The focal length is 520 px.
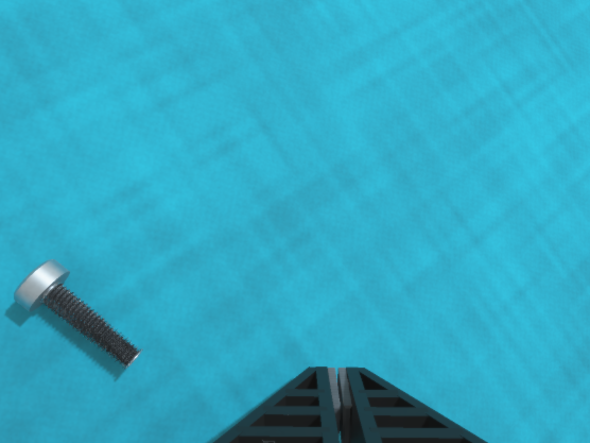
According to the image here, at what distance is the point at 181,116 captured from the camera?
13.7 centimetres

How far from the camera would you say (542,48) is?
0.19 m

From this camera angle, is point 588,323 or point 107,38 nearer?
point 107,38

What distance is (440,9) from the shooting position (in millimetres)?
176

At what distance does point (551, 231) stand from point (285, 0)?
4.40 inches

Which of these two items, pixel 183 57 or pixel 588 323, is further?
pixel 588 323

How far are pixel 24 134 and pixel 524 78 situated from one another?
15.8 centimetres

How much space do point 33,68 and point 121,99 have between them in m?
0.02

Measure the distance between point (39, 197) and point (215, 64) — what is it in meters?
0.06

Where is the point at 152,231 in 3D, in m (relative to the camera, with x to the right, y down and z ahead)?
(-0.035, 0.002, 0.128)

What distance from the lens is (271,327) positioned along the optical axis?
0.430 feet

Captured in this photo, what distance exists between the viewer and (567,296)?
16.3 cm

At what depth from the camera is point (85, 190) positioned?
125 mm

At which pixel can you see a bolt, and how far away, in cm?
(71, 309), 11.1 cm

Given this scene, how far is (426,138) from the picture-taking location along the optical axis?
161 mm

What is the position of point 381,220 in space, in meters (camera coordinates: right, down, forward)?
(0.025, 0.000, 0.149)

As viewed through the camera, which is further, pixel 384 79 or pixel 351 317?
pixel 384 79

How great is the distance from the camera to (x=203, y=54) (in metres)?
0.14
